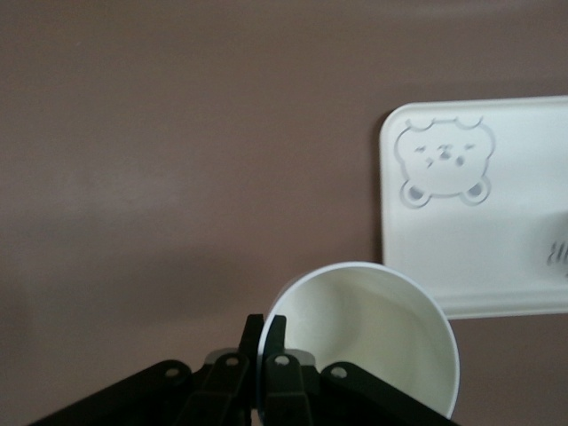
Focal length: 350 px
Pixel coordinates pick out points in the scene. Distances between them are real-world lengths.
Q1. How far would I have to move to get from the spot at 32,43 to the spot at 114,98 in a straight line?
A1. I get 0.095 m.

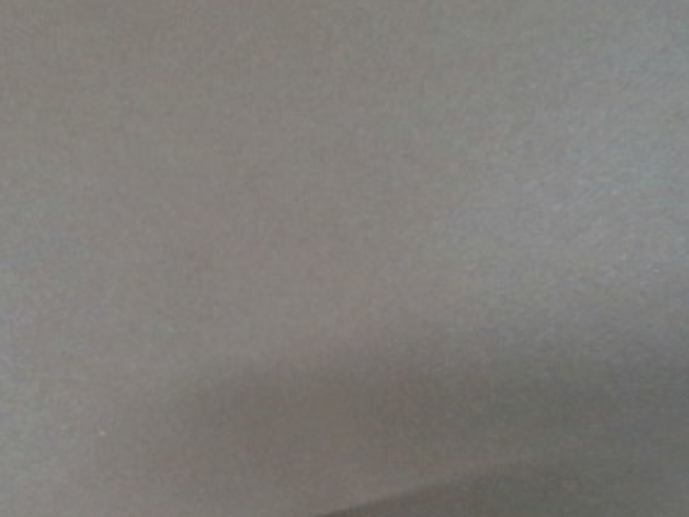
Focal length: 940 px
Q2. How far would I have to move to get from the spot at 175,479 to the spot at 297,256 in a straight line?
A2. I get 0.056 m.

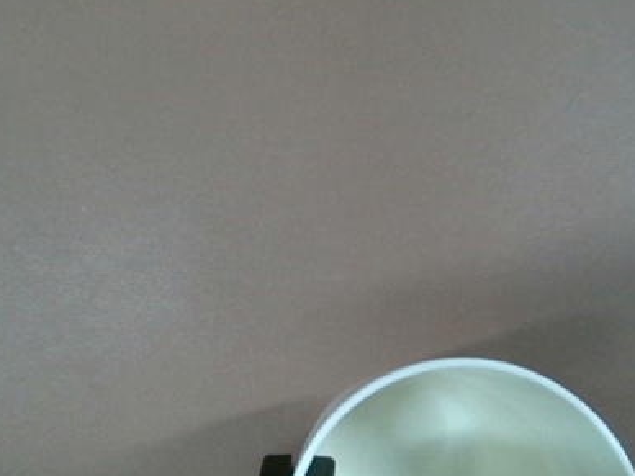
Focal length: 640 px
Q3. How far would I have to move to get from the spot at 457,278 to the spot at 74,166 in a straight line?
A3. I get 0.160 m.

